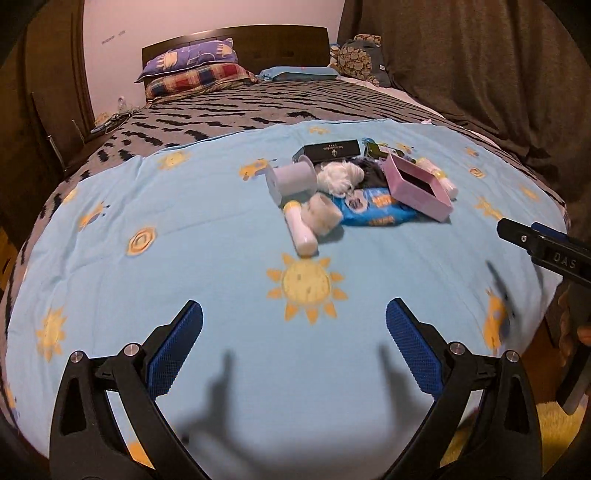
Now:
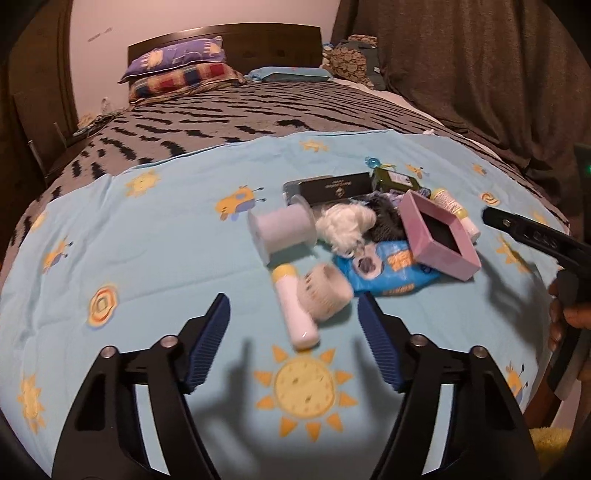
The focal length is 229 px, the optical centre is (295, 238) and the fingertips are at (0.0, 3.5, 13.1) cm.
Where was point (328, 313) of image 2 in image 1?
[324, 227]
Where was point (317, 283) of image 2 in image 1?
[314, 204]
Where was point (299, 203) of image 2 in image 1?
[304, 160]
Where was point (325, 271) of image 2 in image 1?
[321, 198]
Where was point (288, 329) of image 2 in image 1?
[294, 240]
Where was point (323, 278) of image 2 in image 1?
[319, 201]
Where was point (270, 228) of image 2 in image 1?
[283, 175]
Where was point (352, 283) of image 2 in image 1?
[343, 213]
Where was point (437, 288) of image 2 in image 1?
[416, 225]
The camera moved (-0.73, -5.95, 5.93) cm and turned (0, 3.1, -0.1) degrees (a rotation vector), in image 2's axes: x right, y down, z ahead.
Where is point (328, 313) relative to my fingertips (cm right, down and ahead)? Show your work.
Same point in image 1: (324, 227)
Lens distortion: small
With the camera's turn undone = (324, 227) rotated by (0, -3.1, 0.1) degrees = (312, 227)
Parallax in y = 227 - 313 = -86 px
Pixels from centre = 227 - 238 = -11 px
Depth = (focal length × move down - pixels from centre × move ahead) / parallax = (229 × (-5.95) - (-11) × 5.93) / (-86) = (-1362.55 - (-65.23)) / (-86) = -1297.32 / (-86) = 15.1 cm
Right of the camera ≈ 2.3 cm
Down from the camera ≈ 5.2 cm
Offset = (right, down, depth) - fingertips = (2.3, 5.2, 15.1) - (0.0, 3.5, 13.1) = (2.3, 1.7, 2.0) cm
Would the fingertips close on that exact spot? no
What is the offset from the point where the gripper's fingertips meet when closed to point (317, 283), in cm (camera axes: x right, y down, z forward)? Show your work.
Same point in image 1: (314, 204)
Lens distortion: small
With the camera's turn undone = (314, 204) rotated by (0, -3.1, 0.1) degrees = (302, 204)
Parallax in y = 204 - 283 = -79 px
Pixels from centre = 204 - 238 = -34 px
Depth = (focal length × move down - pixels from centre × move ahead) / parallax = (229 × (-5.95) - (-34) × 5.93) / (-79) = (-1362.55 - (-201.62)) / (-79) = -1160.93 / (-79) = 14.7 cm
Right of the camera = (x - centre x) × depth / focal length = (317 - 295) × 14.7 / 229 = 1.4 cm
Down from the camera = (y - centre y) × depth / focal length = (283 - 238) × 14.7 / 229 = 2.9 cm
Offset = (right, down, depth) - fingertips = (1.4, 2.9, 14.7) - (0.0, 3.5, 13.1) = (1.4, -0.6, 1.6) cm
Would the fingertips close on that exact spot? no
